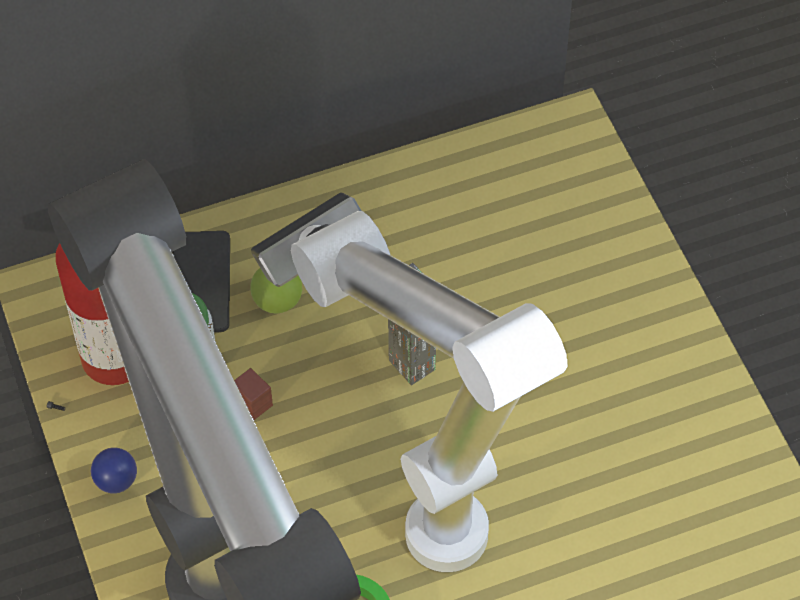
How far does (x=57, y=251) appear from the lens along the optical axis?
2502 millimetres

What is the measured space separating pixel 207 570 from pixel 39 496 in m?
0.966

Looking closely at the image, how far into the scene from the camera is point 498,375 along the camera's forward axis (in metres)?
1.999

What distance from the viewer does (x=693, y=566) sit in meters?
2.536

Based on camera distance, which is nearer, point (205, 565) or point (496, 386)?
point (496, 386)

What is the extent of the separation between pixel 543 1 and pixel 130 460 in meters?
0.883

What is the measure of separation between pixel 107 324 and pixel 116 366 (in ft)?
0.326

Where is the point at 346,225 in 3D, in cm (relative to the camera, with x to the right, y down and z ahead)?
(-5.8, -8.0, 225.6)

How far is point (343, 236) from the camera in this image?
2245 millimetres

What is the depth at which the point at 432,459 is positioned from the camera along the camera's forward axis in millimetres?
2349

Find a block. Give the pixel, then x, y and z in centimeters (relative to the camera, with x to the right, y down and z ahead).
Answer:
[254, 392], at (-18.2, 11.6, 261.5)

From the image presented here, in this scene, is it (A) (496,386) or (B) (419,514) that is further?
(B) (419,514)

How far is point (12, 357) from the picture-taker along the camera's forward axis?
314.5cm

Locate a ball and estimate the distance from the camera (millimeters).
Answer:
[113,470], 2551 millimeters

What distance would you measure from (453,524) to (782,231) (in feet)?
4.311

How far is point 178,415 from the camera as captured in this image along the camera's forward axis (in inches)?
77.26

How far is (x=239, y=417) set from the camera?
195.9 cm

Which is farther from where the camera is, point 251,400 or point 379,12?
point 379,12

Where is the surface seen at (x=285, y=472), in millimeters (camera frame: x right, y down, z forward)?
(-143, 215, 2608)
